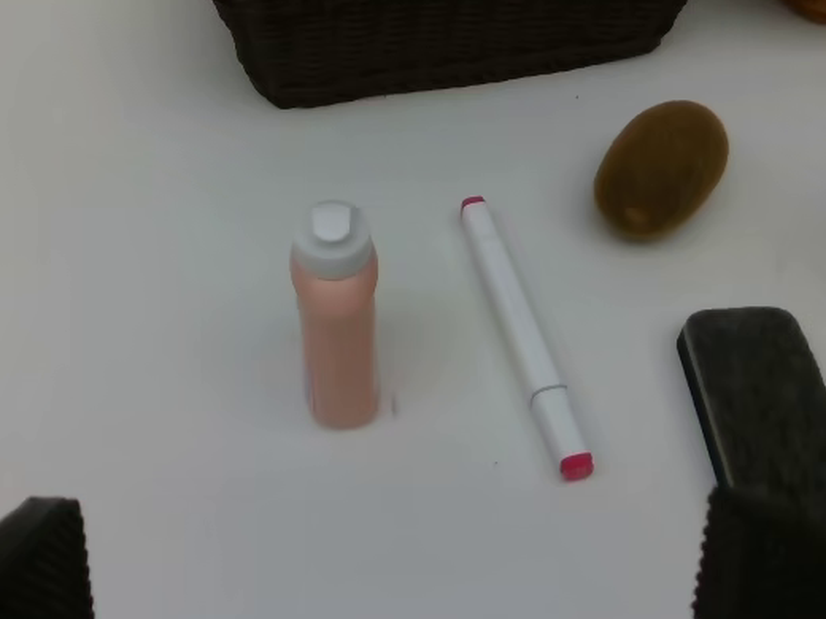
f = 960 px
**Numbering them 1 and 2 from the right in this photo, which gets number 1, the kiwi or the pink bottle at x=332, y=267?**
The kiwi

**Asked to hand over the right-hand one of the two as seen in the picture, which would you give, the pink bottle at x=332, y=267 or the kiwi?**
The kiwi

